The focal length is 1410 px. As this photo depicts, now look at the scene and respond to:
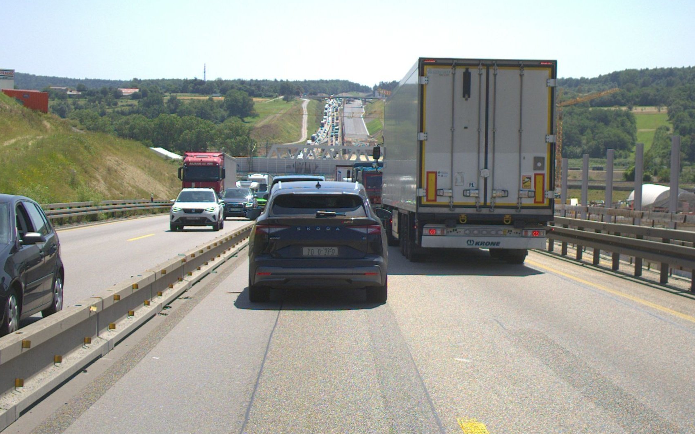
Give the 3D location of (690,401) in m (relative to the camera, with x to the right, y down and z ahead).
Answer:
(2.53, 1.35, 10.37)

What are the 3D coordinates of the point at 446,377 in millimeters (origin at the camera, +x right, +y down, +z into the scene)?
(808, 1294, 11410)

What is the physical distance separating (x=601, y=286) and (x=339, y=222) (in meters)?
6.70

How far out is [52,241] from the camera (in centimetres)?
1463

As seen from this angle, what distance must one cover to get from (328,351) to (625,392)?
3278mm

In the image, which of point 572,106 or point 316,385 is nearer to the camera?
point 316,385

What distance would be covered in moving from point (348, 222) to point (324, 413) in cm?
781

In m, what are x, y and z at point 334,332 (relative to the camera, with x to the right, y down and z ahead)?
(-0.13, 1.21, 14.83)

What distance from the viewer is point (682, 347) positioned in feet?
45.6

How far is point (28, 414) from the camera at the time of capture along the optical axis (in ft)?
29.9

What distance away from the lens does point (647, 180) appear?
156 feet

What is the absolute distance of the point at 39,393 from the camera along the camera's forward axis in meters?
9.63

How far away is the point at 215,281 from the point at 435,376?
11.4 m

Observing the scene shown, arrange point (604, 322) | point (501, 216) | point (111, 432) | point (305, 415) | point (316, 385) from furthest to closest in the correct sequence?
point (501, 216), point (604, 322), point (316, 385), point (305, 415), point (111, 432)

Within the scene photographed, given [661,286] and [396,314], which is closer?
[396,314]

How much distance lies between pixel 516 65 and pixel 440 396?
636 inches

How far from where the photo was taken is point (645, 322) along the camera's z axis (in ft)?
53.5

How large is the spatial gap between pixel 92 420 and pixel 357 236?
837cm

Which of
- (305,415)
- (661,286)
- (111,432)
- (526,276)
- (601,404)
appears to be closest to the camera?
(111,432)

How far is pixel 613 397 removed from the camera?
10.4 metres

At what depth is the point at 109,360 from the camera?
1237cm

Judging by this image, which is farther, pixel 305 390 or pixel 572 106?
pixel 572 106

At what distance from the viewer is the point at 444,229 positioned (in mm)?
26095
